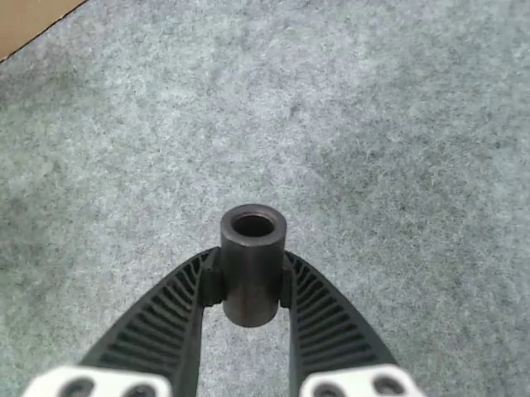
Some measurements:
[request] Could you tell me the width of the dark metal sleeve?
[reply] That'd be about 20 mm.
[request] Can you estimate how long the dark metal sleeve is?
[reply] Looks like 43 mm.
[request] How far from the camera would you say the dark metal sleeve is?
[reply] The camera is 111 mm from the dark metal sleeve.
